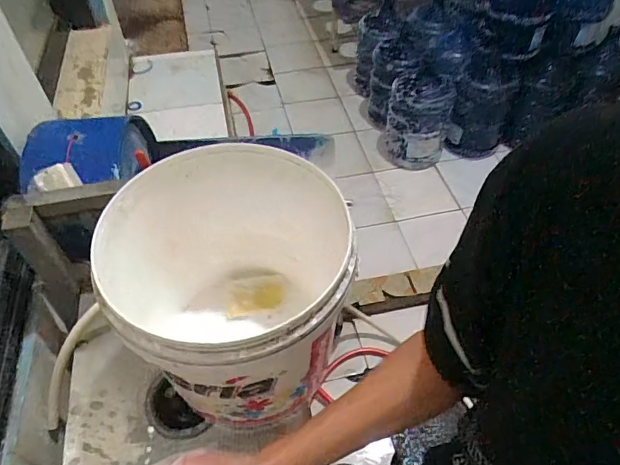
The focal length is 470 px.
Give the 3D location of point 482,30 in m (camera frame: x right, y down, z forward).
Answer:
(0.672, -0.789, 1.831)

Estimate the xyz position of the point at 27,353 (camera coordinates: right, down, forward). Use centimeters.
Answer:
(-50.6, 21.8, 83.9)

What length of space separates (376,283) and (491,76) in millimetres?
978

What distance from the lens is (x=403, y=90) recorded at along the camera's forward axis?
1.867 metres

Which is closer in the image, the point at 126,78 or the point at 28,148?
the point at 28,148

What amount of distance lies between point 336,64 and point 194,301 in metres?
2.161

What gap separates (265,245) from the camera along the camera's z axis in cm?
80.9

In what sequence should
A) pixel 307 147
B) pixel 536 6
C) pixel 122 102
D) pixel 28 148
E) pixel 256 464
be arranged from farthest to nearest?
pixel 122 102, pixel 536 6, pixel 307 147, pixel 28 148, pixel 256 464

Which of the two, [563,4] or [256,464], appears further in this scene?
[563,4]

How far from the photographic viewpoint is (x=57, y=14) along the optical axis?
1.745 meters

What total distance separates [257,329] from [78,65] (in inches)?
59.17

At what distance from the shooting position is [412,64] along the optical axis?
2016mm

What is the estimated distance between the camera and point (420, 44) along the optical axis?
6.818ft

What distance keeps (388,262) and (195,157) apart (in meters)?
1.343

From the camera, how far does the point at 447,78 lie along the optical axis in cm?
190.1

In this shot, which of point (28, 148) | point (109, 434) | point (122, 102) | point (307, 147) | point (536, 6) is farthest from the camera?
point (122, 102)

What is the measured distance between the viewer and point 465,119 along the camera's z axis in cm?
196.8

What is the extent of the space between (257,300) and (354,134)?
1.595 m

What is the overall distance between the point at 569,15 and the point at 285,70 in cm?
144.4

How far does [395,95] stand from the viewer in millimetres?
1861

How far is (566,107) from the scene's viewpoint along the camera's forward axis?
1.993 m

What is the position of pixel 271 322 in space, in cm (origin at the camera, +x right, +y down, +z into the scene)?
(-6.6, 15.5, 80.9)

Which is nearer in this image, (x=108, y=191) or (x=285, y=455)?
(x=285, y=455)
